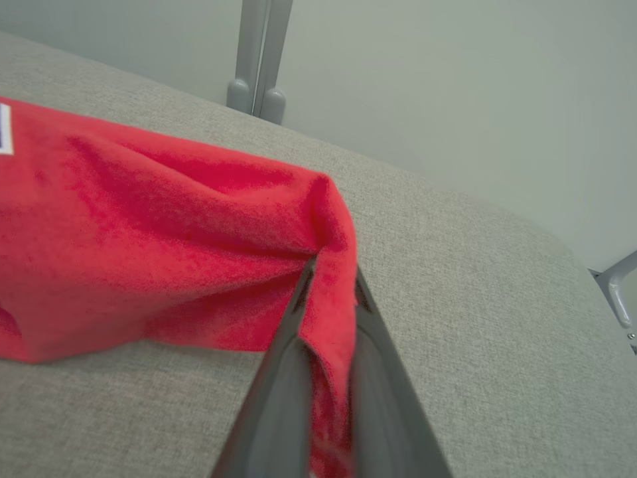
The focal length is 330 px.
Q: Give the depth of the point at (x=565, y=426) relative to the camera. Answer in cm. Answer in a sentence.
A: It's 18.8 cm away.
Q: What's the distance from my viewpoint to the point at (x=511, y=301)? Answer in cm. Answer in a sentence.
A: I'd say 24.0 cm.
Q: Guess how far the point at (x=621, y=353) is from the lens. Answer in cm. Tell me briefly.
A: Approximately 25.2 cm.
